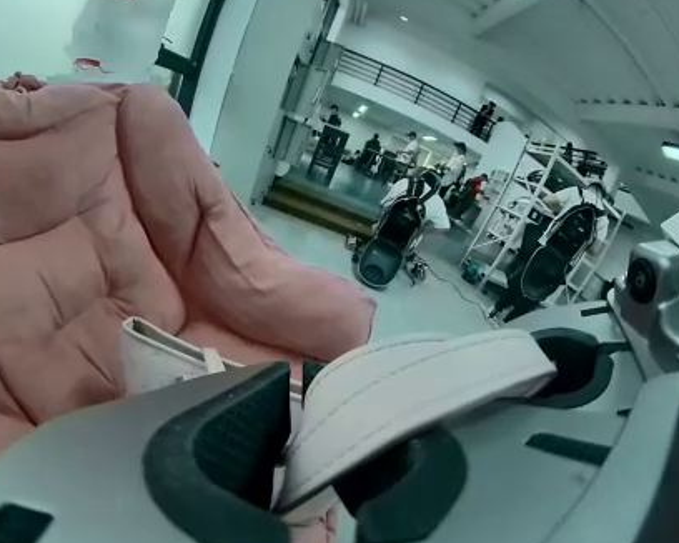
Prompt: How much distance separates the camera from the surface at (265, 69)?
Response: 139.7 cm

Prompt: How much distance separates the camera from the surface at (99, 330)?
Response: 30.6 cm

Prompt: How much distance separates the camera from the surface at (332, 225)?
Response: 275.2 cm

